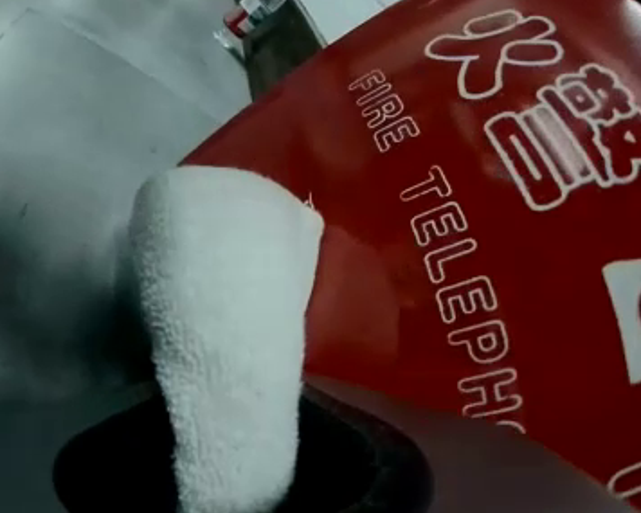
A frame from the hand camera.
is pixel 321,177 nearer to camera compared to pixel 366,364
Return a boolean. false
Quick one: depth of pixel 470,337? roughly 79mm
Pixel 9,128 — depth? roughly 101mm
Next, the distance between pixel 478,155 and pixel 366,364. roughly 79mm
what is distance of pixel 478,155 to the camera roughly 87mm
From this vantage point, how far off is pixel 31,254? roughly 106mm
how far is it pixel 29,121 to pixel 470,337 roughly 288mm
